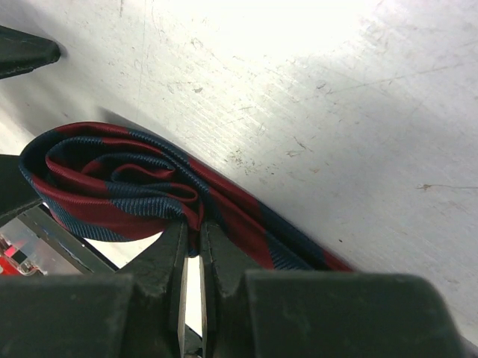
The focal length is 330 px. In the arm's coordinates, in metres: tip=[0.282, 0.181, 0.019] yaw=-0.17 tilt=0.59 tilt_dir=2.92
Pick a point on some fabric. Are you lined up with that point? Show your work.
Fabric: pixel (118, 183)
Where the gripper would land: (203, 207)
Gap right in the picture ≈ -0.026 m
Gap up in the picture ≈ 0.024 m
Picture right, in the arm's axes = (cos(yaw), sin(yaw)) = (cos(-0.17), sin(-0.17)) = (0.986, -0.169)
Picture up, in the arm's axes = (-sin(yaw), cos(yaw)) = (0.169, 0.986)
Move = gap right · picture right + gap up · picture up = -0.026 · (0.986, -0.169) + 0.024 · (0.169, 0.986) = (-0.022, 0.028) m
Goal = tip + move = (0.282, 0.181) + (-0.022, 0.028) = (0.260, 0.209) m
Length of the move = √((-0.022)² + 0.028²) = 0.036 m
Lined up (within 0.02 m)? 0.036 ≥ 0.02, so no
